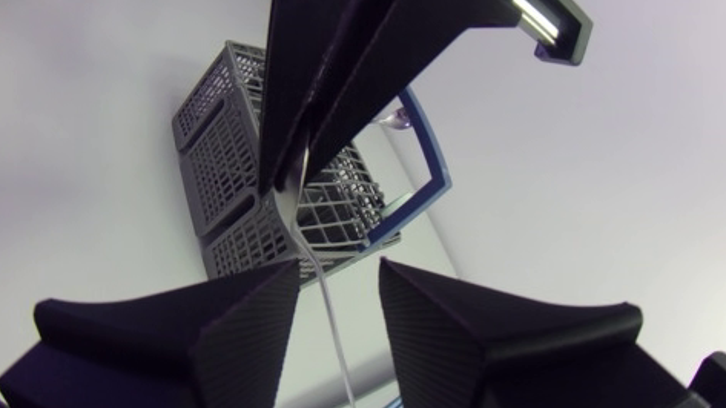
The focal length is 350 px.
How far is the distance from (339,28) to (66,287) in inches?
9.86

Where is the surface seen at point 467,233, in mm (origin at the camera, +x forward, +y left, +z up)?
(759, -234, -69)

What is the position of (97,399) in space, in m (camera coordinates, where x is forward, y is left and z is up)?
(0.028, 0.032, -0.025)

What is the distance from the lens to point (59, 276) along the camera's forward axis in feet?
0.568

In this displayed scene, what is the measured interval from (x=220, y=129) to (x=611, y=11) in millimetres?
838

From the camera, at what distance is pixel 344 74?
80 millimetres

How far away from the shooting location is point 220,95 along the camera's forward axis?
0.282 metres

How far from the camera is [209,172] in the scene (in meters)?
0.286

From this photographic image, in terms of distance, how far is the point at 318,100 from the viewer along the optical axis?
0.284 ft

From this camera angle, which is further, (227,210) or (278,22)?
(227,210)

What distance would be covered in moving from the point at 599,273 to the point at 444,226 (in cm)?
37.3

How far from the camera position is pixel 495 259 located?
2.360 ft

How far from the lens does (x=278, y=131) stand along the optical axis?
0.082m

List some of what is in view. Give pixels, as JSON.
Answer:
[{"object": "thin silver utensil", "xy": [329, 310]}]

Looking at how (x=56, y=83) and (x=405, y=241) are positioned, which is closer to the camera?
(x=56, y=83)

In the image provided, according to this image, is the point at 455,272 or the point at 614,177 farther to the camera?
the point at 455,272

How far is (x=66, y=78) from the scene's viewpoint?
235 millimetres

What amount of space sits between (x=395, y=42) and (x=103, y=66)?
0.374m
